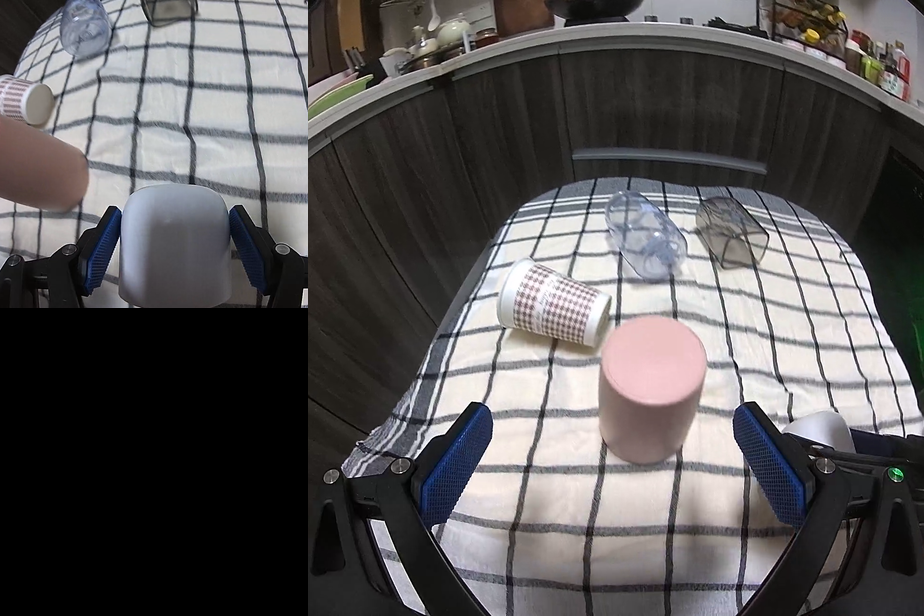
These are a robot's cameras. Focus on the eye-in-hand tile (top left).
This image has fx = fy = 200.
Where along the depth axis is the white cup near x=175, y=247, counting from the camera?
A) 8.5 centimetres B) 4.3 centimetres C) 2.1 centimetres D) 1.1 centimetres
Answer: A
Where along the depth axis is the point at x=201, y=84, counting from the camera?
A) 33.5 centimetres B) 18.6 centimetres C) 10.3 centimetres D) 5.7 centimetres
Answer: B
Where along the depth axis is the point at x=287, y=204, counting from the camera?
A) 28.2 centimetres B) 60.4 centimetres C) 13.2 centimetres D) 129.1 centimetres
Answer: C
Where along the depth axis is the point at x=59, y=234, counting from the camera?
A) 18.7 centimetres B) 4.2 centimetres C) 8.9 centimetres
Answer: A
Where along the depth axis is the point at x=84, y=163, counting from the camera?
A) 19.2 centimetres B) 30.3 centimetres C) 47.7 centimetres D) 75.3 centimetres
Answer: A
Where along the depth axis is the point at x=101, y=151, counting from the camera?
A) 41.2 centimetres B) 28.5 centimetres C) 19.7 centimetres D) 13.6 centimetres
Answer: C
